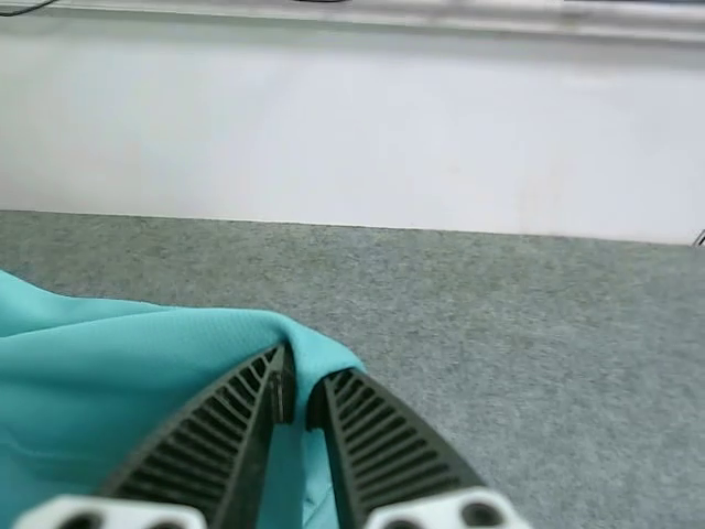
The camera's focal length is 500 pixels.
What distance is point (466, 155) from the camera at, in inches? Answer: 21.4 in.
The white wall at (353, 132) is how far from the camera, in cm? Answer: Roughly 53.3 cm.
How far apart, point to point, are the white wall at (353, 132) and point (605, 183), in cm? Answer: roughly 28.5 cm
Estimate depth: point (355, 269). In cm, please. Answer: Point (355, 269) sits about 54.5 cm away.
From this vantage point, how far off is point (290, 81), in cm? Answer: That's 49.7 cm.
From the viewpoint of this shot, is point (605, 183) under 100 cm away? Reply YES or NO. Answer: YES
